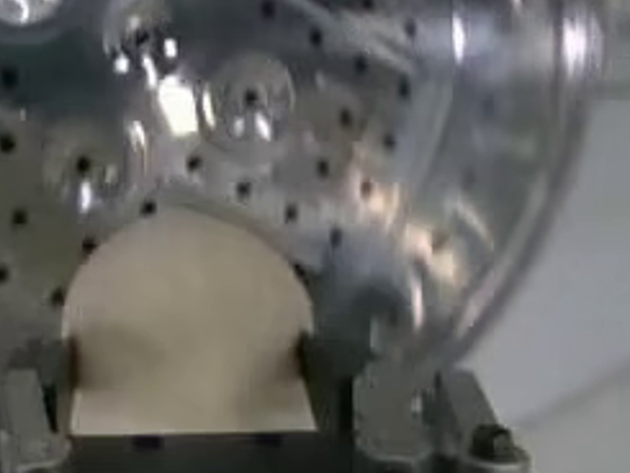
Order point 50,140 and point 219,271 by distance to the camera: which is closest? point 219,271
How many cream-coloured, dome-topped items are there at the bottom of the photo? Just one
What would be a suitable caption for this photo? A cream-coloured rounded item between gripper jaws, in front of a shiny surface dotted with dark spots.
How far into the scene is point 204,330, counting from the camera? approx. 23.4 cm
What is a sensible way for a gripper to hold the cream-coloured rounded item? Gently, by its two sides
